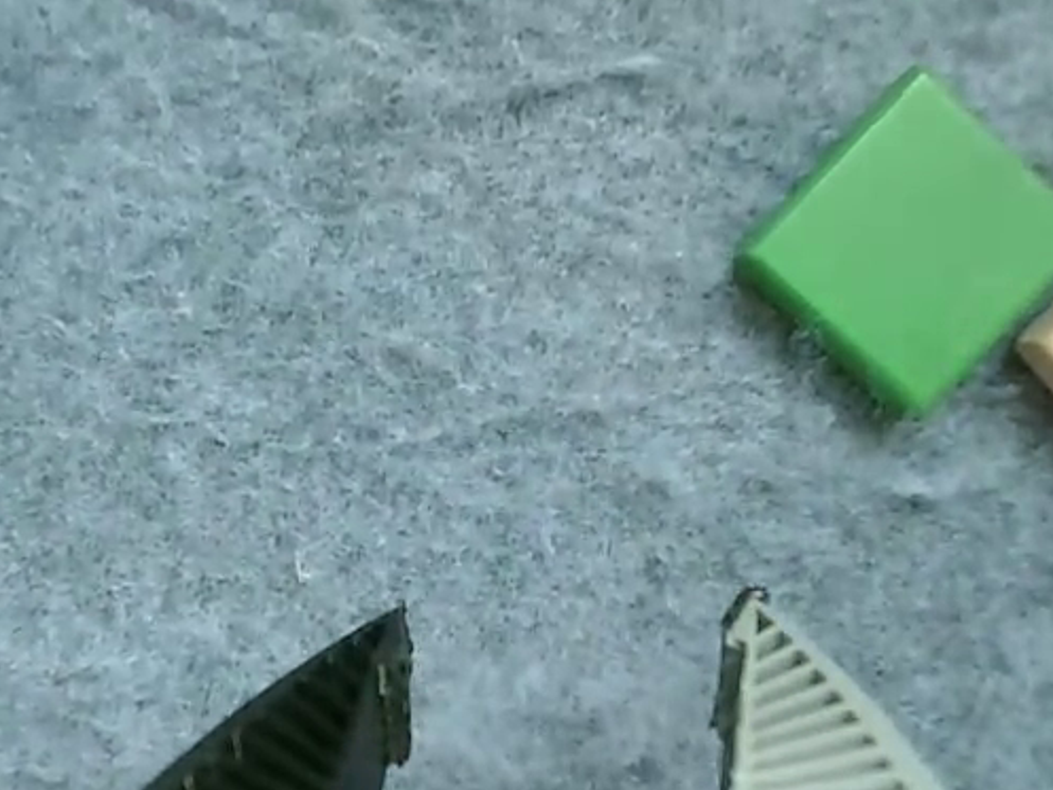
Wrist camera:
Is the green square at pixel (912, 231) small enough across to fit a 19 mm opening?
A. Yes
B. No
B. No
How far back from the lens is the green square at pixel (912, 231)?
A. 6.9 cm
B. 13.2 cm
B. 13.2 cm
